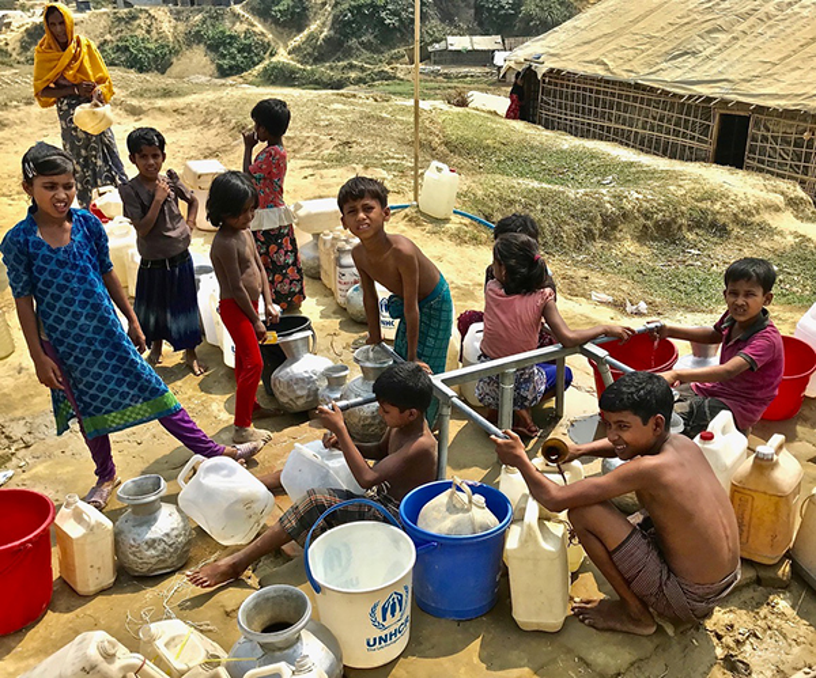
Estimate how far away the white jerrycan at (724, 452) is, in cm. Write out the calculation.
Edges: (695, 437), (729, 491)
Physical size: about 27.0 cm
Apparent size = sqrt((729 - 695)^2 + (491 - 437)^2) = 64 px
Focal length: about 740 px
Distance from the camera = focal length * physical size / apparent size = 740 * 27.0 / 64 = 312.2 cm
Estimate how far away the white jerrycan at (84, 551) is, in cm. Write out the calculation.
Edges: (76, 495), (83, 596)
Physical size: about 38.7 cm
Apparent size = sqrt((83 - 76)^2 + (596 - 495)^2) = 101 px
Distance from the camera = focal length * physical size / apparent size = 740 * 38.7 / 101 = 283.5 cm
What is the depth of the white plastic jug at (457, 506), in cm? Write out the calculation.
Edges: (416, 522), (499, 522)
Physical size: about 29.1 cm
Apparent size = 499 - 416 = 83 px
Distance from the camera = focal length * physical size / apparent size = 740 * 29.1 / 83 = 259.4 cm
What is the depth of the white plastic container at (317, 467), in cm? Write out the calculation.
Edges: (281, 485), (359, 485)
Physical size: about 32.4 cm
Apparent size = 359 - 281 = 78 px
Distance from the camera = focal length * physical size / apparent size = 740 * 32.4 / 78 = 307.4 cm
